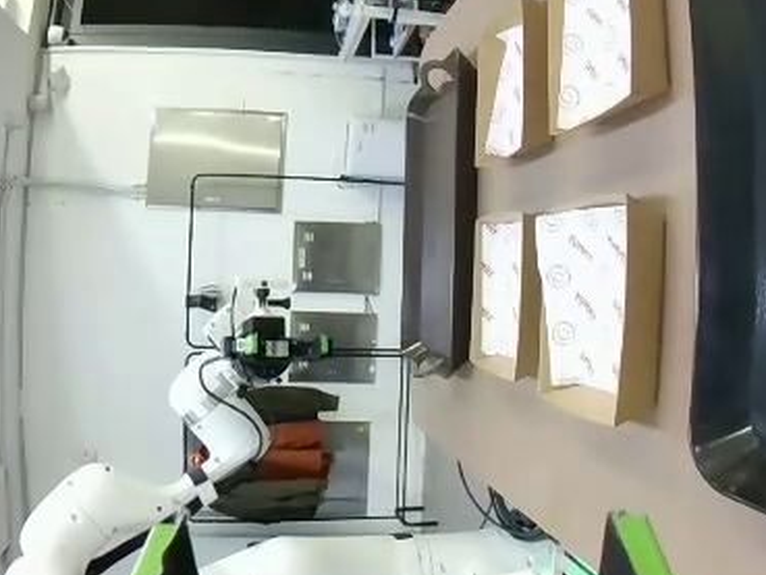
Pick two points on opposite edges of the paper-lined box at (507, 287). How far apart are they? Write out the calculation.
True span ≈ 15.1 cm
Edges: (503, 376), (511, 214)
Span in the image = √((511 − 503)² + (376 − 214)²) = 162 px
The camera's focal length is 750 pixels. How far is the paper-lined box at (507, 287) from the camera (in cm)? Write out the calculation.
Distance from the camera = focal length × true span / span in the image = 750 × 15.1 / 162 = 69.9 cm
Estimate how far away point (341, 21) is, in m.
3.525
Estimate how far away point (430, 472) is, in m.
4.342
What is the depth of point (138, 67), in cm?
430.9
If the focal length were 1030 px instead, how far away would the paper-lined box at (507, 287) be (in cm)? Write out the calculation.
Distance from the camera = focal length × true span / span in the image = 1030 × 15.1 / 162 = 96.0 cm
